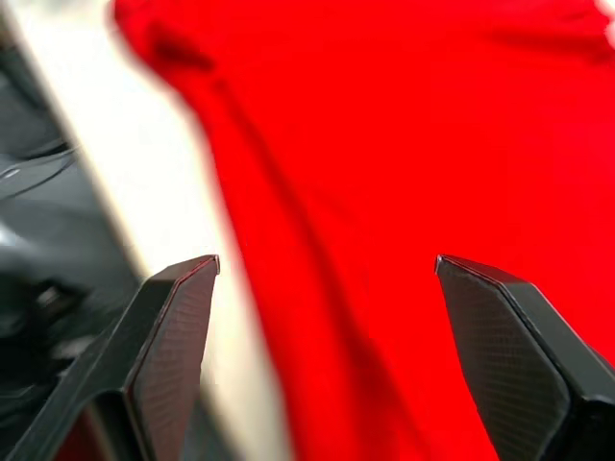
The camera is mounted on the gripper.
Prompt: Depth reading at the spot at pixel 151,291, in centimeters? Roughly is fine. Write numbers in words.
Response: seven centimetres

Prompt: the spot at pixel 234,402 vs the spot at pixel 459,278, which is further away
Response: the spot at pixel 234,402

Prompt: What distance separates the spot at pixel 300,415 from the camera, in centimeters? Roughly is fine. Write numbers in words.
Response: fourteen centimetres

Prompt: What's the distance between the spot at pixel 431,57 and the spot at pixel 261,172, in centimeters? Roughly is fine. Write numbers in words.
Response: fifteen centimetres

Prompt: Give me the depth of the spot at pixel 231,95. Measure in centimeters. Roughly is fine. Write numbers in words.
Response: twenty-four centimetres

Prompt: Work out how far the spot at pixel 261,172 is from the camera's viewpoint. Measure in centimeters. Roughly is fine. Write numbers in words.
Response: twenty-one centimetres

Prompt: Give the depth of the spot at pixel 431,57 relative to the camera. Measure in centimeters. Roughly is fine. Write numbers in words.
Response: twenty-six centimetres

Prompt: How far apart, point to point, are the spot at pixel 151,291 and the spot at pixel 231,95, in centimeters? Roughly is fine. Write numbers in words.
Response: nineteen centimetres

